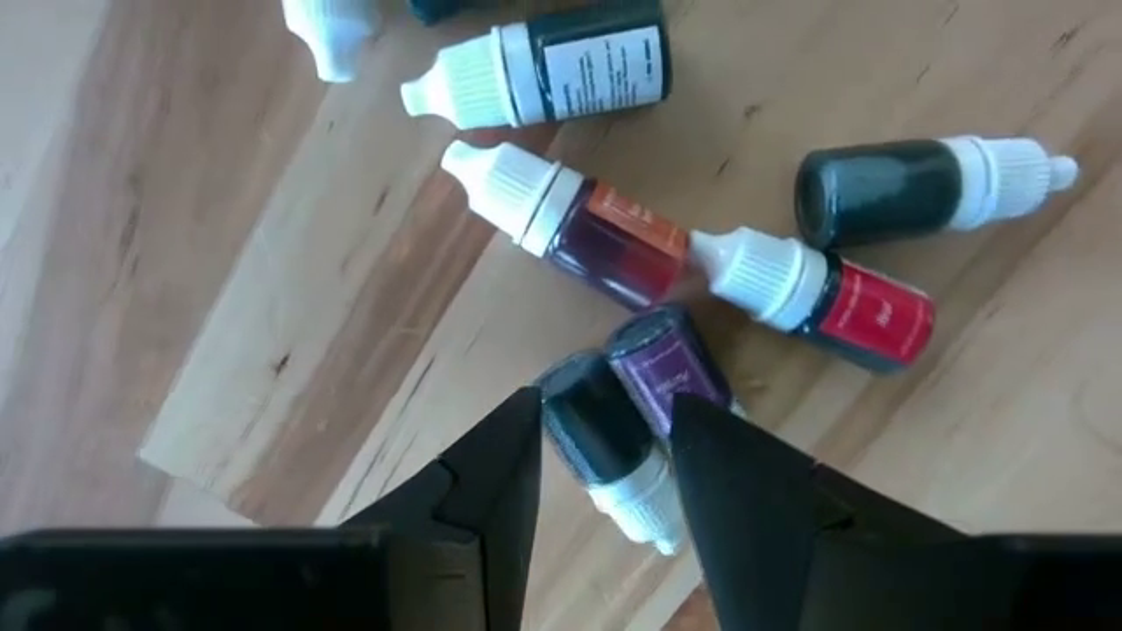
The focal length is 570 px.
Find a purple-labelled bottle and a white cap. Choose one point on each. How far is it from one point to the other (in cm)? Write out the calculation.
Purple-labelled bottle: at (660, 358), depth ~ 11.0 cm
White cap: at (1010, 169), depth ~ 10.1 cm
Offset in the image plane ~ 7.0 cm
Depth offset = 11.0 - 10.1 = 0.9 cm
Total distance = sqrt(offset in the image plane**2 + depth offset**2) = sqrt(7.0**2 + 0.9**2) = 7.1 cm
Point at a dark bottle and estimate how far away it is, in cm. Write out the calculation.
Pixel: (901, 190)
Opposite edges: (930, 140), (941, 229)
Apparent size = sqrt((941 - 930)**2 + (229 - 140)**2) = 90 px
Actual size ~ 1.6 cm
Depth = focal length * actual size / apparent size = 570 * 1.6 / 90 = 10.1 cm
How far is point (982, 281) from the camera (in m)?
0.122
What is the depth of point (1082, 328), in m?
0.124
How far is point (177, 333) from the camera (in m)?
0.127
